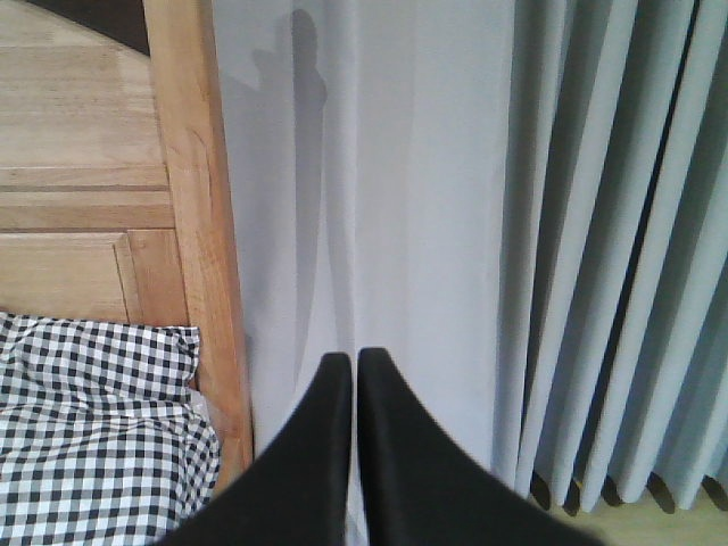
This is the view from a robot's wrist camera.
Q: I want to know how far the bed post near <195, 228> is from the surface at <269, 278>. (Unit: centimetres)
A: Just about 18.8 centimetres.
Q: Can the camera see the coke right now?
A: no
